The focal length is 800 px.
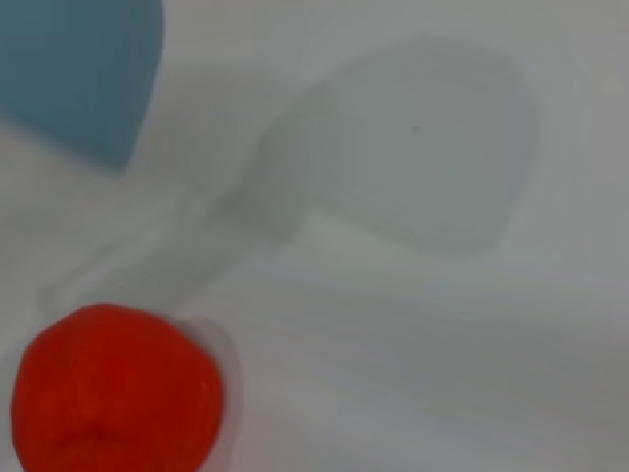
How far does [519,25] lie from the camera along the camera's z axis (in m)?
0.35

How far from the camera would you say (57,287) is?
1.349ft

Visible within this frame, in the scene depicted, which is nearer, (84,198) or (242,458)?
(242,458)

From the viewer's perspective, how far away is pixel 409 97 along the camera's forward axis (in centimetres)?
36.0

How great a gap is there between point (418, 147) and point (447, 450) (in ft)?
0.44

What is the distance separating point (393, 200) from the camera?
0.33 meters

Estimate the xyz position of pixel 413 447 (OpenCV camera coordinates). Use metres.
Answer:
(0.034, 0.072, 0.273)

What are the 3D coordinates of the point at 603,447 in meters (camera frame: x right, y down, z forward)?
(0.088, 0.065, 0.243)

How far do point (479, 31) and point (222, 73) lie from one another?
0.15 m

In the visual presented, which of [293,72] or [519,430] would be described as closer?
[519,430]

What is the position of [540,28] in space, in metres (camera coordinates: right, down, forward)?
(0.097, -0.089, 0.344)

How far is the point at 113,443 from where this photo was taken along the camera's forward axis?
0.28m

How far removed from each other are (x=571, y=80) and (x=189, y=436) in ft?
0.67

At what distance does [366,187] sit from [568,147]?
85mm

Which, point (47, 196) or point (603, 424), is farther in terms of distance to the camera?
point (47, 196)

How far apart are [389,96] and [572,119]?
0.290 ft

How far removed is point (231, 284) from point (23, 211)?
170mm

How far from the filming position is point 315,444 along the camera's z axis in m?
0.29

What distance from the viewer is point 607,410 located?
0.814ft

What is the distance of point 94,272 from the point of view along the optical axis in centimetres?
40.3

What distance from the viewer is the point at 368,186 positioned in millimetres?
345
